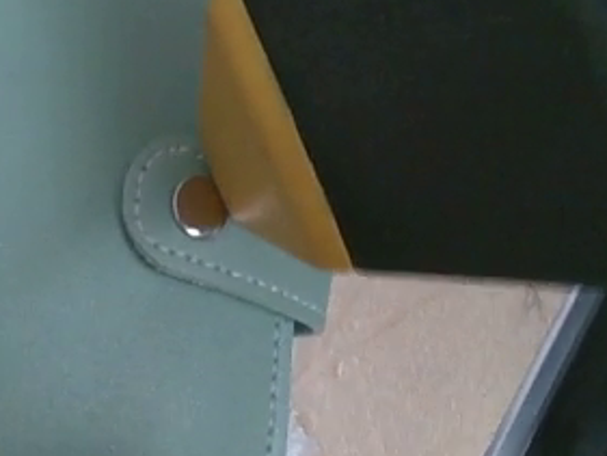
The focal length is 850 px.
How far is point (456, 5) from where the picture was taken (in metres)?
0.078

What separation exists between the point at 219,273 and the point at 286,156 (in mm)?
47

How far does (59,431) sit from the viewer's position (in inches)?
4.75

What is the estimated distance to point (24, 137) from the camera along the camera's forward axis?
0.122 meters

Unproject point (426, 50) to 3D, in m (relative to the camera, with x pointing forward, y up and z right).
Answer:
(0.081, 0.016, 0.011)

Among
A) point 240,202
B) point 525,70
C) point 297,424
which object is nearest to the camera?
point 525,70

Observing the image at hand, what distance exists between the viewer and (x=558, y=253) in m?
0.080

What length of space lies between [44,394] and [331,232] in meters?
0.053

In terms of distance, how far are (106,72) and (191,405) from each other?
0.055 meters

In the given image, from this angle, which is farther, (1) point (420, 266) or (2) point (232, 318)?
(2) point (232, 318)

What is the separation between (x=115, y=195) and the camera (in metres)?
0.130

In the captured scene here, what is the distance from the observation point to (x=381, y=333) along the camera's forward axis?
181mm

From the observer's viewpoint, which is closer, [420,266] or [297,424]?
[420,266]

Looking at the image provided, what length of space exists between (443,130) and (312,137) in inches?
0.65

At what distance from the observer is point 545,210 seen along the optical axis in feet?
0.259

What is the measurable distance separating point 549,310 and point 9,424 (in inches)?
5.56

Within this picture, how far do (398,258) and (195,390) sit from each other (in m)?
0.058

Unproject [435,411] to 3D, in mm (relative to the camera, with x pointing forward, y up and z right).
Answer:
(188, -40, 28)

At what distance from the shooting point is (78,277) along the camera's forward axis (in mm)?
125

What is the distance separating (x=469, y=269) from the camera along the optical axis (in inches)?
3.41

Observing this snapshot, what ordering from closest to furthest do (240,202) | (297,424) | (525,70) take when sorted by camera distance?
(525,70) < (240,202) < (297,424)

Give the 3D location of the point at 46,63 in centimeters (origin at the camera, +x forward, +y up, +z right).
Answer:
(12.5, 2.5, -3.9)

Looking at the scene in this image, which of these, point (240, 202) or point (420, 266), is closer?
point (420, 266)
